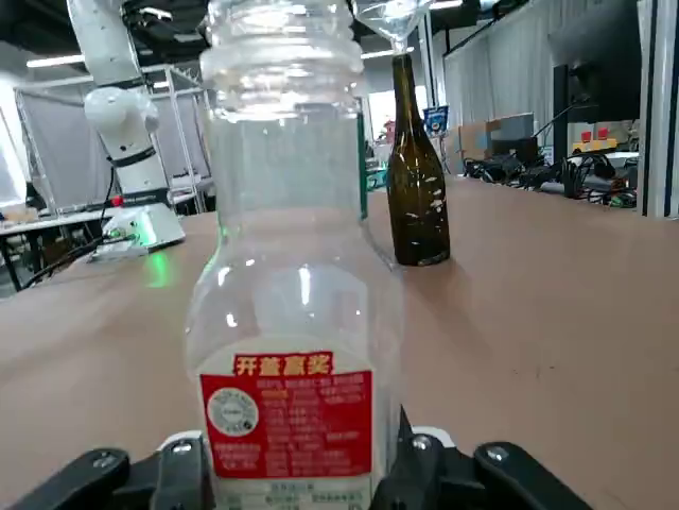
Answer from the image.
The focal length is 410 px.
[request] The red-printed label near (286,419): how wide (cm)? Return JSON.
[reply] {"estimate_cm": 3.9}
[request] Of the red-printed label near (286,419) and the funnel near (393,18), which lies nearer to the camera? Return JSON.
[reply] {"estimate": "red-printed label"}
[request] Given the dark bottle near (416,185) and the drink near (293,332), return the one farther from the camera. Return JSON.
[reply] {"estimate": "dark bottle"}
